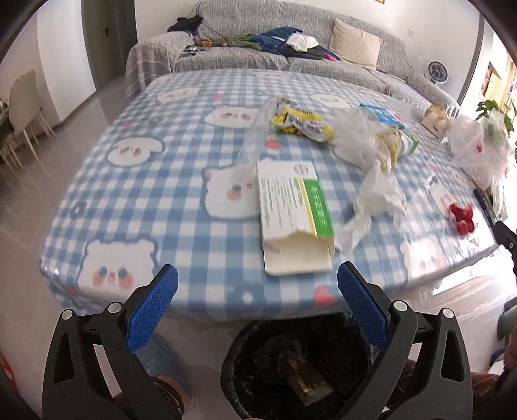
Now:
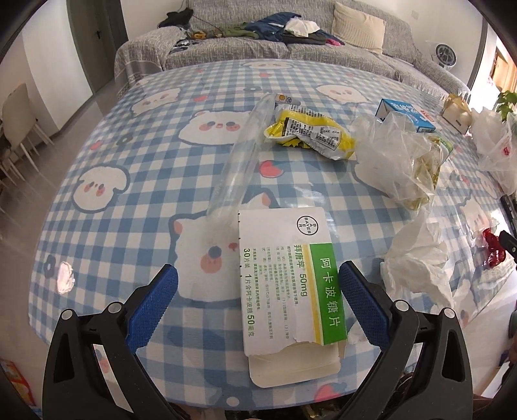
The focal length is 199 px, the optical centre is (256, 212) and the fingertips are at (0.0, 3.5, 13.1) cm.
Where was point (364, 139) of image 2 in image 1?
[340, 127]
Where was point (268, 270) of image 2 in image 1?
[277, 189]
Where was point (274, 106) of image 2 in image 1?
[276, 105]
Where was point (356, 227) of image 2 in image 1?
[334, 182]
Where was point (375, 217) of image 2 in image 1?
[349, 178]
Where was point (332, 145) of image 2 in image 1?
[318, 132]
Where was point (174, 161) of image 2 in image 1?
[203, 135]
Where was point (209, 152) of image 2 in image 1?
[230, 132]
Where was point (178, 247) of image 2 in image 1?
[209, 185]
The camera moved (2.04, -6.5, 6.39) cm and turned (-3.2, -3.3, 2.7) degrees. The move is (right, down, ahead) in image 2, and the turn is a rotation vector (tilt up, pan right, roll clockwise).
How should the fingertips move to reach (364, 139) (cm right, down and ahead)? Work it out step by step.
Match in image 1: (340, 127)
Lens distortion: too large to triangulate
Depth by eye ≈ 14.1 cm
Right of the camera ≈ 9.0 cm
Down from the camera ≈ -6.1 cm
From the fingertips = (right, down, depth) - fingertips = (9.0, -6.1, 14.1) - (0.0, 3.5, 13.1) = (9.0, -9.6, 1.0) cm
If I closed now, would that point be between the fingertips? no
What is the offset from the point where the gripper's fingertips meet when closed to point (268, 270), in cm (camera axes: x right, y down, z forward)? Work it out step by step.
Match in image 1: (277, 189)
Lens distortion: small
With the camera's turn undone = (277, 189) rotated by (3.2, 3.3, -2.7) degrees = (288, 176)
Disparity in y = 176 - 270 = -94 px
Pixels from centre = 176 - 212 = -36 px
Depth = (focal length · move down - pixels from centre · move ahead) / disparity = (199 · (-6.5) - (-36) · 6.39) / (-94) = (-1293.5 - (-230.04)) / (-94) = -1063.46 / (-94) = 11.3 cm
Right of the camera = (x - centre x) · depth / focal length = (268 - 256) · 11.3 / 199 = 0.7 cm
Down from the camera = (y - centre y) · depth / focal length = (270 - 212) · 11.3 / 199 = 3.3 cm
From the fingertips = (right, down, depth) - fingertips = (0.7, 3.3, 11.3) - (0.0, 3.5, 13.1) = (0.7, -0.2, -1.8) cm
If I closed now, would that point be between the fingertips? yes
